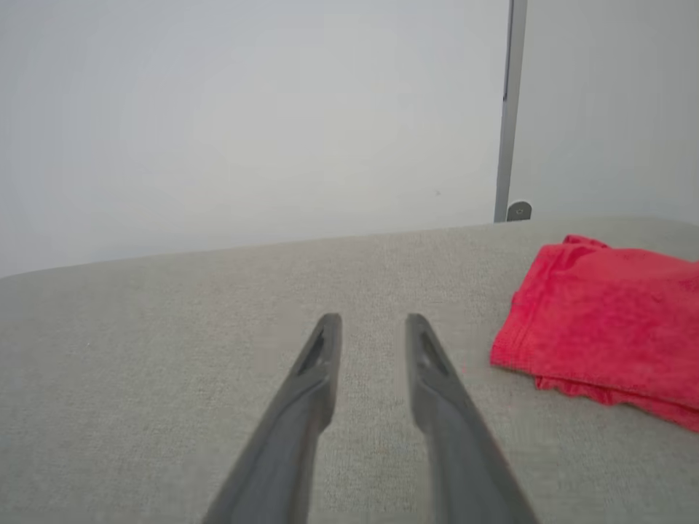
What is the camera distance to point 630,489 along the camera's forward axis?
18.5cm

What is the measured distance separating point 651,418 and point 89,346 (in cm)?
47.7

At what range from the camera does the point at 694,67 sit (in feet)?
1.623

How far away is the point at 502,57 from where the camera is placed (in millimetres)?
502

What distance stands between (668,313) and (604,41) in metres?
0.488

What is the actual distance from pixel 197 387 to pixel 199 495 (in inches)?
3.38

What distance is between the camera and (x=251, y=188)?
670 millimetres

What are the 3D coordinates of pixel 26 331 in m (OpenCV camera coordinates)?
(-0.374, 0.081, 0.417)

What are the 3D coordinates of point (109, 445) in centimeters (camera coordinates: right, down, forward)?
(-17.9, 13.7, 26.9)

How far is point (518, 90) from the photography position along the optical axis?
0.551 m

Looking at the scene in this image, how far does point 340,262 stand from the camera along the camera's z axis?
411mm

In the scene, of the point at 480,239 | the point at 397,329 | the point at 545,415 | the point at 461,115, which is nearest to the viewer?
the point at 545,415

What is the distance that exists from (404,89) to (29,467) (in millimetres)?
600

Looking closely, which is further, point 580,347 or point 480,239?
point 480,239

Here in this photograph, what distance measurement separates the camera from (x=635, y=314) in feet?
0.748

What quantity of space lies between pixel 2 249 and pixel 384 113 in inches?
34.98

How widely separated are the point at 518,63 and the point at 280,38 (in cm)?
35.7

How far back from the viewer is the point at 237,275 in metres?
0.427

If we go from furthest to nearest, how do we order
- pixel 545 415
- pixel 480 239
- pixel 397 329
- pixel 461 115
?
pixel 461 115
pixel 480 239
pixel 397 329
pixel 545 415

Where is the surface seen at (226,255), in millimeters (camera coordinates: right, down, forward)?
(-163, -9, 481)

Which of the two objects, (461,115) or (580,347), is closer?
(580,347)

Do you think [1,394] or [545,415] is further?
[1,394]

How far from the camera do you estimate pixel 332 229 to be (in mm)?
704
